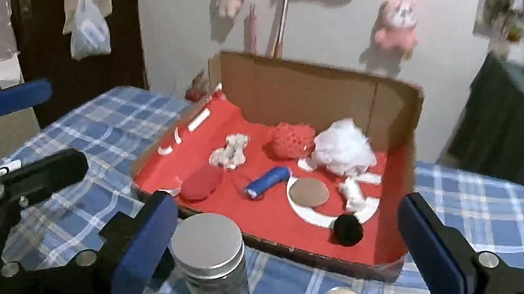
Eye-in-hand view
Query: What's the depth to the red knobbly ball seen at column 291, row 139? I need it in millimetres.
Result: 466 millimetres
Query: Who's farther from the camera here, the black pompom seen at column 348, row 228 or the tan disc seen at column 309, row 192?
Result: the tan disc
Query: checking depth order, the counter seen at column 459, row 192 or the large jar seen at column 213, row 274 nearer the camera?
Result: the large jar
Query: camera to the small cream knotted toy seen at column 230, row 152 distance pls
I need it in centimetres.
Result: 47.2 centimetres
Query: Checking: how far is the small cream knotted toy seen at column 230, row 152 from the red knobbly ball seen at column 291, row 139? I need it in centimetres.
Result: 9.9 centimetres
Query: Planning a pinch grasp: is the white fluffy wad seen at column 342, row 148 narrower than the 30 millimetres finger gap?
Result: no
